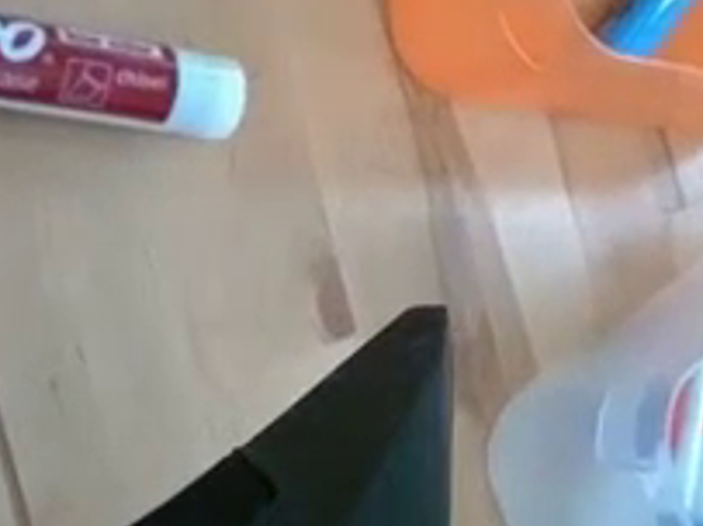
In this photo, of point x=188, y=406 and point x=399, y=1, the more distant one is point x=399, y=1.
Point x=590, y=1 is at a depth of 350 mm.
The distance from the camera to point x=469, y=209 is 307 mm.
From the viewpoint of this photo, point x=476, y=95 is 298 mm away.
The actual distance between point x=348, y=316 and point x=469, y=209 is close to 52 mm.
